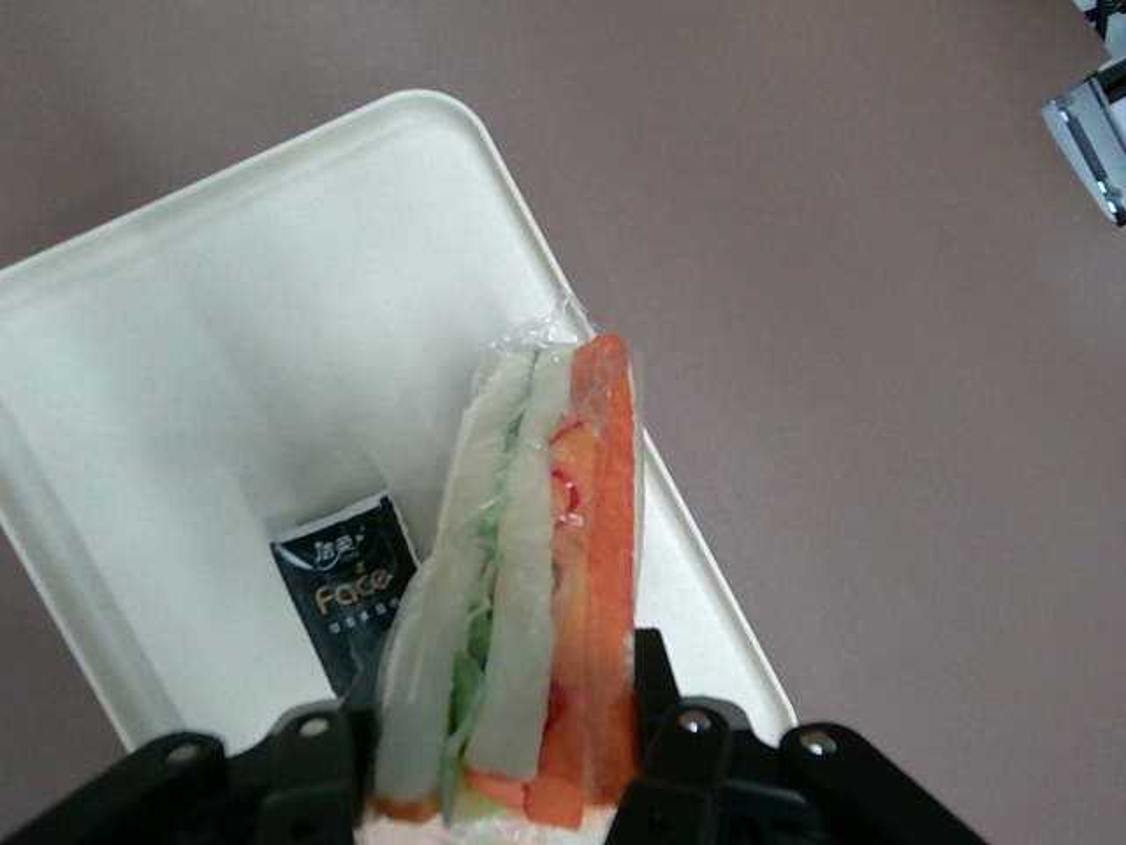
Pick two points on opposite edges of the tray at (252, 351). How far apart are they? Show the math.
True size ≈ 27.6 cm
Edge pixels: (24, 562), (562, 275)
Size in the image = √((562 − 24)² + (562 − 275)²) = 610 px
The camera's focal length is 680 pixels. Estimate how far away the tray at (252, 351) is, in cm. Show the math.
Depth = focal length × true size / size in the image = 680 × 27.6 / 610 = 30.8 cm
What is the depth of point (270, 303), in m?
0.32
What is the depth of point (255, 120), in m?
0.32
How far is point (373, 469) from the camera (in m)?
0.32
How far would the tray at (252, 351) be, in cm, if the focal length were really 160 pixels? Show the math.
Depth = focal length × true size / size in the image = 160 × 27.6 / 610 = 7.2 cm
